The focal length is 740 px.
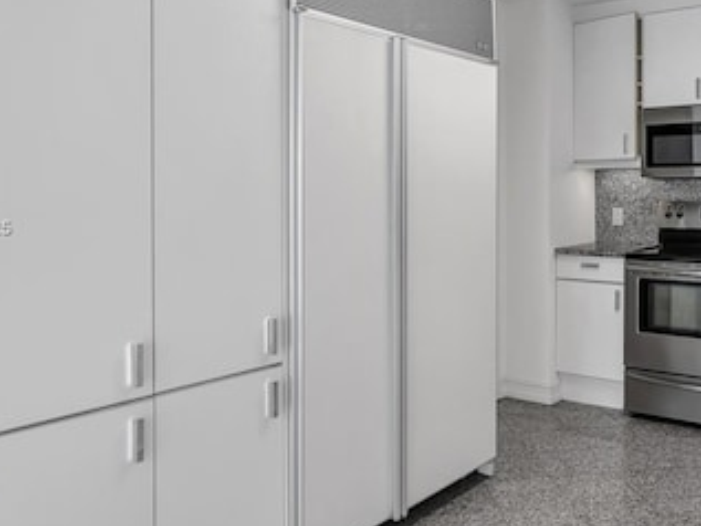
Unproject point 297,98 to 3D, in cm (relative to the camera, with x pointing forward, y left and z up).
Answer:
(230, 16, 51)

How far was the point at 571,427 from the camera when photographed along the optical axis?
3900mm

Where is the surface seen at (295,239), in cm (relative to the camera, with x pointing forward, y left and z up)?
(233, 16, 7)

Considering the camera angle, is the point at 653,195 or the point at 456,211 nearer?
the point at 456,211

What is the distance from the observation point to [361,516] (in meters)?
2.60

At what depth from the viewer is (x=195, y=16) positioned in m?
2.06

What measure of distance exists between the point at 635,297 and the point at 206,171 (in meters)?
2.72

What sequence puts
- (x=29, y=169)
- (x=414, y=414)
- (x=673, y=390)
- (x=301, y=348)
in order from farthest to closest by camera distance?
(x=673, y=390) → (x=414, y=414) → (x=301, y=348) → (x=29, y=169)

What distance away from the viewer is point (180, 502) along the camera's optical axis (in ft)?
6.91

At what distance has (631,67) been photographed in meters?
4.14

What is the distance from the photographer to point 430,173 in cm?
278

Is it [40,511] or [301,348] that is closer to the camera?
[40,511]

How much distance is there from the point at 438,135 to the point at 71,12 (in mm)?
1404

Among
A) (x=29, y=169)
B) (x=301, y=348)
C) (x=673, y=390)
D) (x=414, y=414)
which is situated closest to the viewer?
(x=29, y=169)

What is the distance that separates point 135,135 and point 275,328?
2.32ft

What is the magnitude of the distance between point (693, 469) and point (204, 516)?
7.38 ft

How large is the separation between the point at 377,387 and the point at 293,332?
0.44 metres

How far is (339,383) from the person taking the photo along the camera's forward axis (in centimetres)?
249

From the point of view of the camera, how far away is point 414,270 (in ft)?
8.99

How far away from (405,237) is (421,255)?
128 mm

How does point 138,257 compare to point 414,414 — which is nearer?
point 138,257

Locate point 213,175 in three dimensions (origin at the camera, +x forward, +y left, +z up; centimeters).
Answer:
(213, 38, 25)

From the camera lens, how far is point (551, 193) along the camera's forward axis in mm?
4201
